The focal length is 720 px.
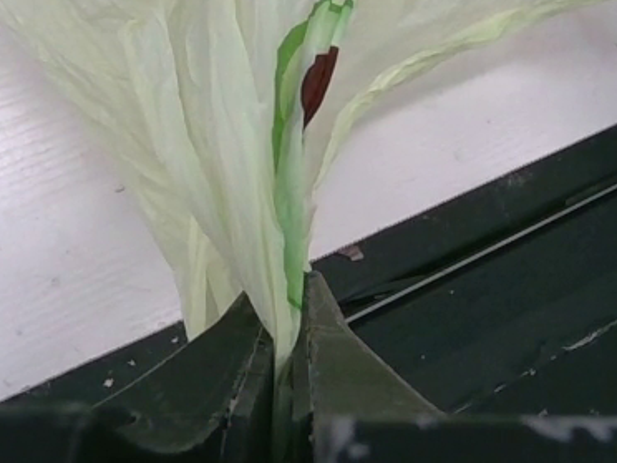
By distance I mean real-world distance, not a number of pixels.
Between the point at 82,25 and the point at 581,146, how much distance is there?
26.0 centimetres

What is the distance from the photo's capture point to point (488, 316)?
1.211ft

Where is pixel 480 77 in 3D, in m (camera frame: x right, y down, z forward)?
(0.088, -0.079, 0.365)

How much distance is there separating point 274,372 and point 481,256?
0.281 meters

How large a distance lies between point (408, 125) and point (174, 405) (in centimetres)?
29.3

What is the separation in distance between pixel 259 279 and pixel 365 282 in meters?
0.237

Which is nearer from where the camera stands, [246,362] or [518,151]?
[246,362]

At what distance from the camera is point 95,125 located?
0.306 meters

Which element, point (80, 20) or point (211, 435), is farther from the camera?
point (80, 20)

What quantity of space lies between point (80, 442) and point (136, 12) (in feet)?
0.949

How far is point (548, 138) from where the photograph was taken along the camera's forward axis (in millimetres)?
378

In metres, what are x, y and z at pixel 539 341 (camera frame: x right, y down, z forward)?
(0.121, 0.057, 0.377)

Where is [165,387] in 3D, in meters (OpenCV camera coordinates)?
(-0.017, 0.018, 0.085)

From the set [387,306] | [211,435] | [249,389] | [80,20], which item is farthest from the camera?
[387,306]

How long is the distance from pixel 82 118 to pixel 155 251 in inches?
2.58

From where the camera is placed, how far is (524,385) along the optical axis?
375 millimetres

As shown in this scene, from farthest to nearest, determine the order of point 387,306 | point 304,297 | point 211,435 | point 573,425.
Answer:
1. point 387,306
2. point 304,297
3. point 211,435
4. point 573,425

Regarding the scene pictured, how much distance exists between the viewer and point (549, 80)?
0.377m

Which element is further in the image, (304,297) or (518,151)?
(518,151)

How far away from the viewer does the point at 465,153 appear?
36.5 centimetres

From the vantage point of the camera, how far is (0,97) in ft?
0.983

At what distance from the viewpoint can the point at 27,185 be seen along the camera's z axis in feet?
0.997

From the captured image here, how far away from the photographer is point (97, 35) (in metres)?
0.299
